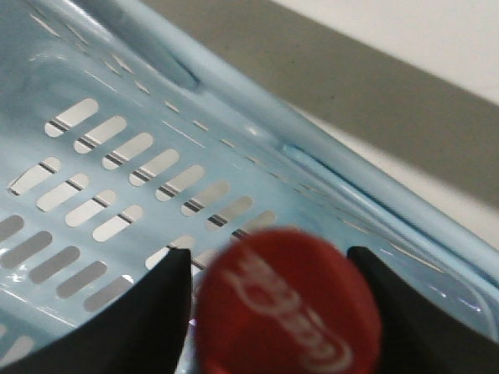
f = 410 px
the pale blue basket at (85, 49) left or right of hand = Left.
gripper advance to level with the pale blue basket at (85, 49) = 14.8 cm.
